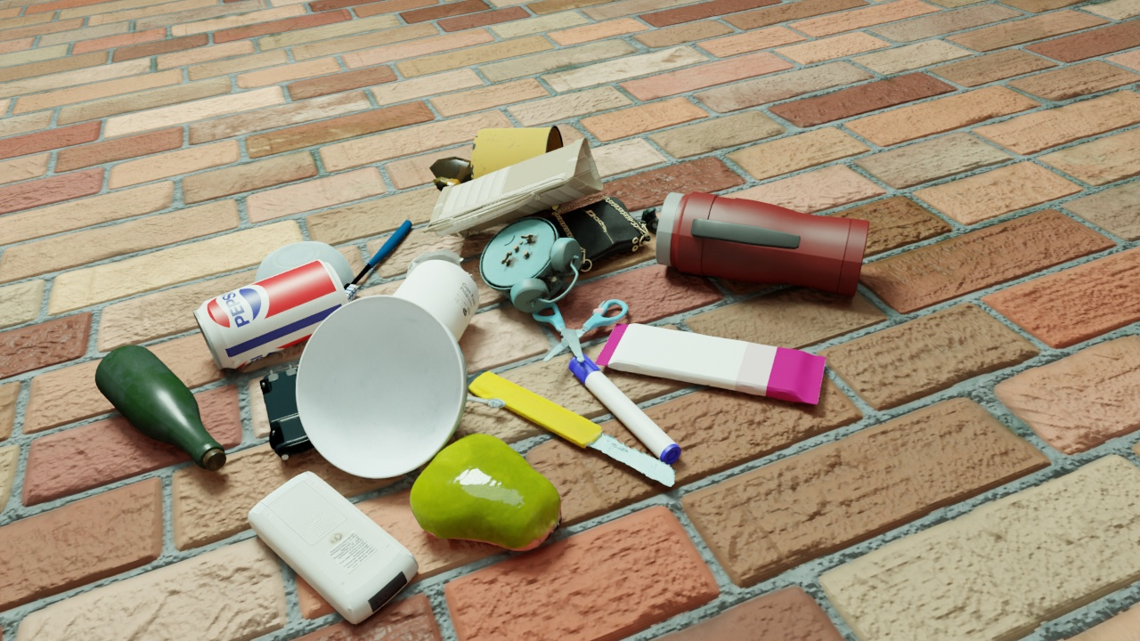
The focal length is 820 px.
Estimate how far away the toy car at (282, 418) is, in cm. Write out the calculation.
Edges: (271, 371), (288, 458)
True size across the view ≈ 7.6 cm
Size in the image = sqrt((288 - 271)^2 + (458 - 371)^2) = 89 px
Depth = focal length * true size / size in the image = 820 * 7.6 / 89 = 70.0 cm
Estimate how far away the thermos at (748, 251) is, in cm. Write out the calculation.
Edges: (657, 227), (863, 258)
True size across the view ≈ 20.9 cm
Size in the image = sqrt((863 - 657)^2 + (258 - 227)^2) = 208 px
Depth = focal length * true size / size in the image = 820 * 20.9 / 208 = 82.4 cm
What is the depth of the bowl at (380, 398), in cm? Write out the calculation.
Edges: (380, 295), (380, 478)
True size across the view ≈ 15.2 cm
Size in the image = 478 - 295 = 183 px
Depth = focal length * true size / size in the image = 820 * 15.2 / 183 = 68.1 cm
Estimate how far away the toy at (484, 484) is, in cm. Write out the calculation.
Edges: (409, 497), (560, 498)
True size across the view ≈ 11.2 cm
Size in the image = sqrt((560 - 409)^2 + (498 - 497)^2) = 151 px
Depth = focal length * true size / size in the image = 820 * 11.2 / 151 = 60.8 cm
